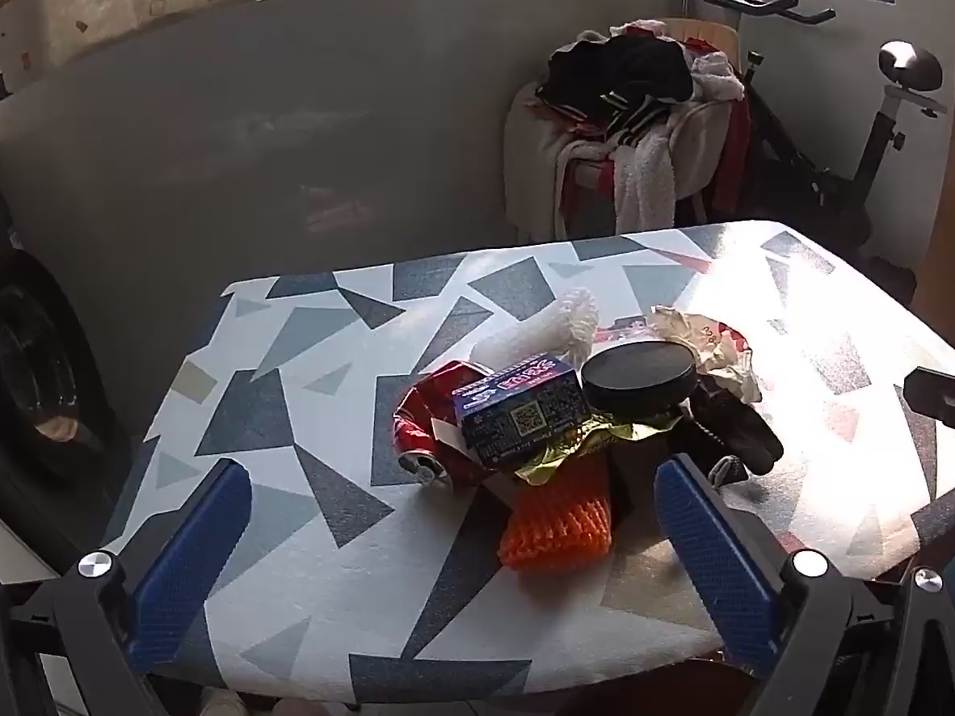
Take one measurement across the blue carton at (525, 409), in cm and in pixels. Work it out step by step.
Real size ≈ 8.3 cm
Edges: (464, 436), (580, 386)
Size in the image = √((580 - 464)² + (436 - 386)²) = 126 px
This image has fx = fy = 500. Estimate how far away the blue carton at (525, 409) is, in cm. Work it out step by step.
Distance = focal length · real size / size in the image = 500 · 8.3 / 126 = 32.9 cm
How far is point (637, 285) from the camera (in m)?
0.601
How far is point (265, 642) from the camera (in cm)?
28.1
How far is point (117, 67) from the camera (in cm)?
83.2
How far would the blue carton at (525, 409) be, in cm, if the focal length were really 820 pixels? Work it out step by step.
Distance = focal length · real size / size in the image = 820 · 8.3 / 126 = 54.0 cm
